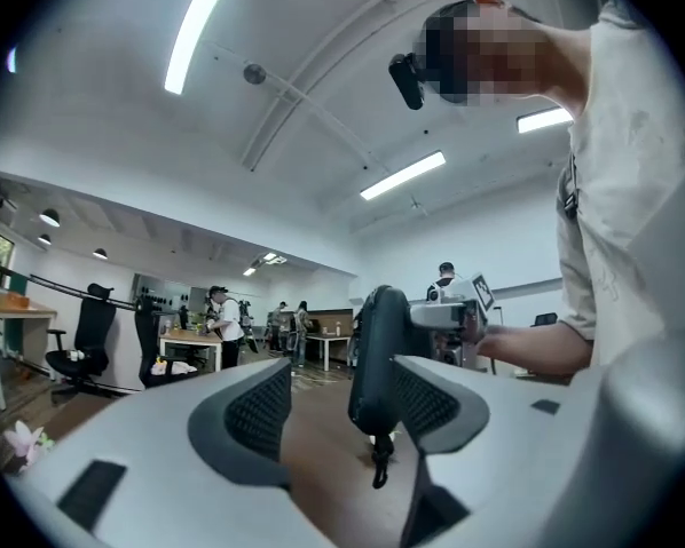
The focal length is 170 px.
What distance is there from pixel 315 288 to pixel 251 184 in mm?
3499

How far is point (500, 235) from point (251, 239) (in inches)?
155.76

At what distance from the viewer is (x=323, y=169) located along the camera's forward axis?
2614 mm

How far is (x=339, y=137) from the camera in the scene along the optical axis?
6.733 feet

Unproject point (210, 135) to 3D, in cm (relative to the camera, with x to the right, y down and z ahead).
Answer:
(-201.0, -211.3, 179.5)

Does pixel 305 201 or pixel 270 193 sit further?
pixel 305 201

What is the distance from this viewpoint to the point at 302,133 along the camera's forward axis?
1.97 m

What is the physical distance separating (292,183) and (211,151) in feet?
4.87

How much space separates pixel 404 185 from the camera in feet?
9.07

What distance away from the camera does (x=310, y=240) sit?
3.13m

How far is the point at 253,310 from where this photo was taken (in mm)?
5234

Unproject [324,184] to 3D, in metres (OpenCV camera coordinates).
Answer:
(-0.324, -1.639, 2.942)

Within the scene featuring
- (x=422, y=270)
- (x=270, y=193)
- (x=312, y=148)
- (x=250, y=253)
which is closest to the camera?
(x=312, y=148)

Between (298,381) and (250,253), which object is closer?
(298,381)

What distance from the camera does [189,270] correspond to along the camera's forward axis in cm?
453.2

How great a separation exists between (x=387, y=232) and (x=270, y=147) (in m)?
2.87

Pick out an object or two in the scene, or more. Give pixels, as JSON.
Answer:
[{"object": "case", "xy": [378, 360]}]

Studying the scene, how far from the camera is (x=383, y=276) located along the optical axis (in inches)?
144.86
